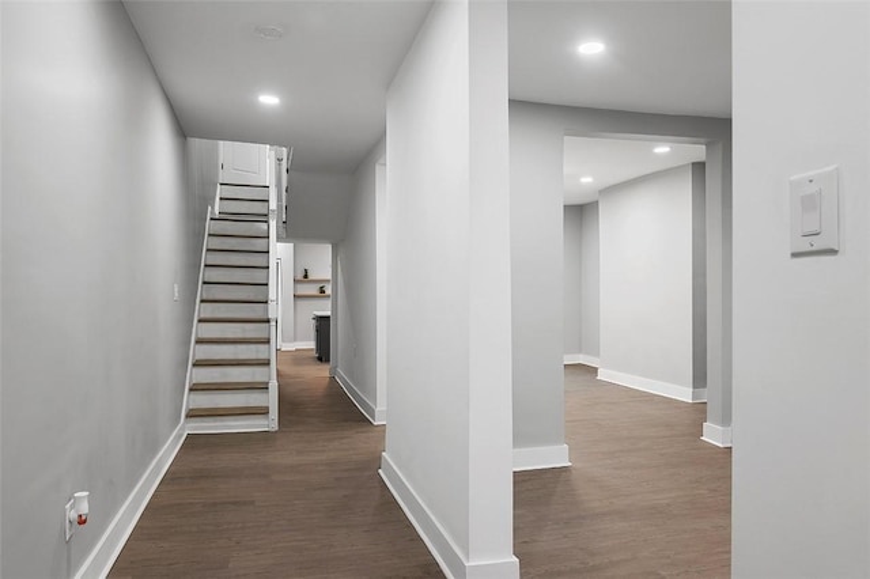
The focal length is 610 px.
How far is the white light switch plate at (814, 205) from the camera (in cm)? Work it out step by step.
Edges: (813, 171), (814, 253)
Actual span ≈ 11.9 cm
Span in pixels = √((814 - 813)² + (253 - 171)²) = 82 px
Depth = focal length × actual span / span in pixels = 610 × 11.9 / 82 = 88.5 cm
